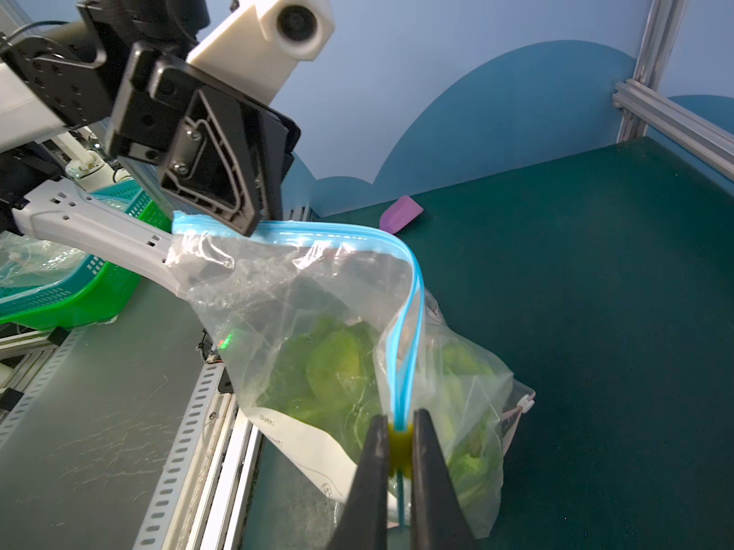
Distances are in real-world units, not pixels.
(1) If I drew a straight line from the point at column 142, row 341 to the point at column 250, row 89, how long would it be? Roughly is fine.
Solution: 0.63 meters
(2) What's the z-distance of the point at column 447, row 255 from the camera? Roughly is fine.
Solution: 0.54 meters
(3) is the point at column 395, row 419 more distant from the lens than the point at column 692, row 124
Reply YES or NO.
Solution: NO
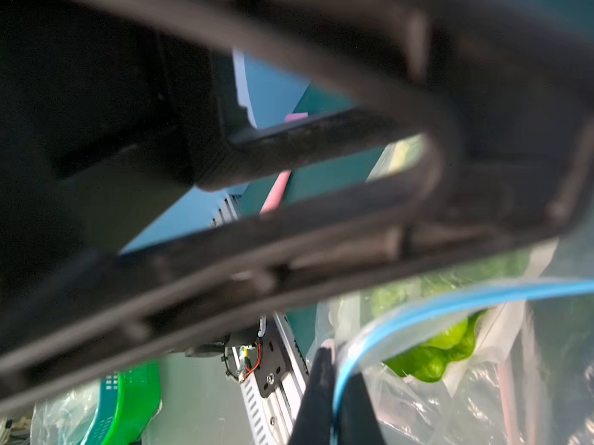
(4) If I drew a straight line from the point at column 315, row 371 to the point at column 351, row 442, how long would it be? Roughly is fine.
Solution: 0.02 meters
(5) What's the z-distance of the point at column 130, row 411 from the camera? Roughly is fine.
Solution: 0.65 meters
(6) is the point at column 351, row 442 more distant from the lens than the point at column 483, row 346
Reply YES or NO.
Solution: NO
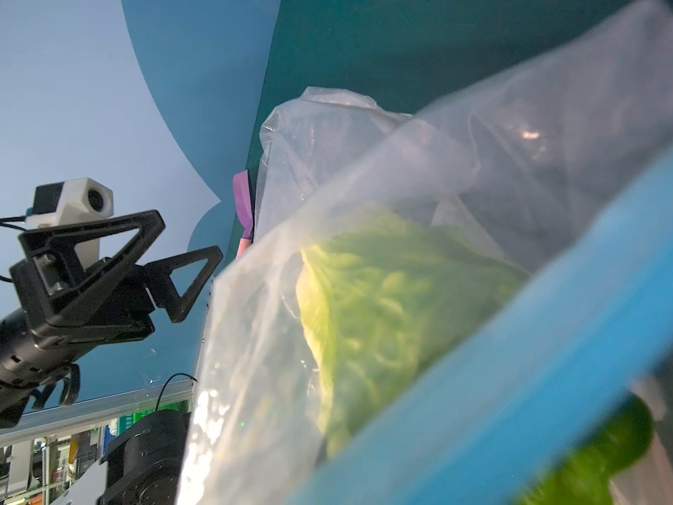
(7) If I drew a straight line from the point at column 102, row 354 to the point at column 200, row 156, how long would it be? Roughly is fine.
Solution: 0.43 meters
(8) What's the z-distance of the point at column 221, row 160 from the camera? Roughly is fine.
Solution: 0.52 meters
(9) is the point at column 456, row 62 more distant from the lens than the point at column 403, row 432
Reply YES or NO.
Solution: YES
